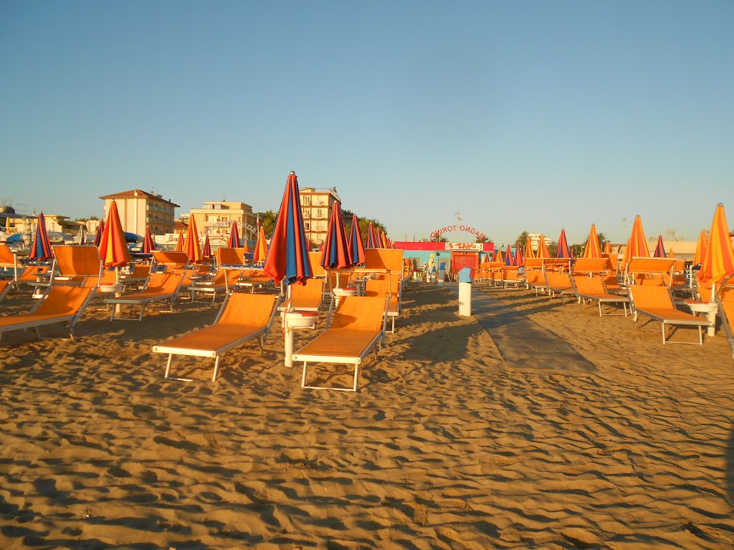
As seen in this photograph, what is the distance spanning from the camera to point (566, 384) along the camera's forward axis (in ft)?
14.8

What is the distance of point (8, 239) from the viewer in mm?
21953

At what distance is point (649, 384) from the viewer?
4562 mm

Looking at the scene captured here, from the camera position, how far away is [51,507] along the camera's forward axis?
2.24 m

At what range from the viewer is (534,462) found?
9.29ft

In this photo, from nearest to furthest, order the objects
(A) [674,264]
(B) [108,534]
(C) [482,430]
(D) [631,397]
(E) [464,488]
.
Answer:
(B) [108,534], (E) [464,488], (C) [482,430], (D) [631,397], (A) [674,264]

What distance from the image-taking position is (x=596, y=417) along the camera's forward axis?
11.9 ft

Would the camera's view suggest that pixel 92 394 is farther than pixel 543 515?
Yes

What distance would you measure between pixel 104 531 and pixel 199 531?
1.44 ft

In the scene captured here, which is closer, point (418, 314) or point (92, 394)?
point (92, 394)

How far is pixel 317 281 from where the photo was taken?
8508 millimetres

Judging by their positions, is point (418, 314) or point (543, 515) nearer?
point (543, 515)

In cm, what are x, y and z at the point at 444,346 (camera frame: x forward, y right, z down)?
(630, 111, 104)

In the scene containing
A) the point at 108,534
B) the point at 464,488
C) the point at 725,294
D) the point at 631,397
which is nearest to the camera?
the point at 108,534

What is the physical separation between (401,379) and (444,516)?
242cm

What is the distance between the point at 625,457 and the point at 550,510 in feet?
3.09

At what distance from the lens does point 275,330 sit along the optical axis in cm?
745

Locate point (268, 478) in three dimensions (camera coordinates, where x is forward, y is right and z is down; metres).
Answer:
(2.60, -0.58, 1.21)

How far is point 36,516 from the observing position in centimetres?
216

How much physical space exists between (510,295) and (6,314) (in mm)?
13996

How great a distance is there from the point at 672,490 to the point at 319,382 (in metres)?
3.05

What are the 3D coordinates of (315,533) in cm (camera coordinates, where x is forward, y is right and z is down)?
(211, -25, 125)

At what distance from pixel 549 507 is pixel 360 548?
107 cm
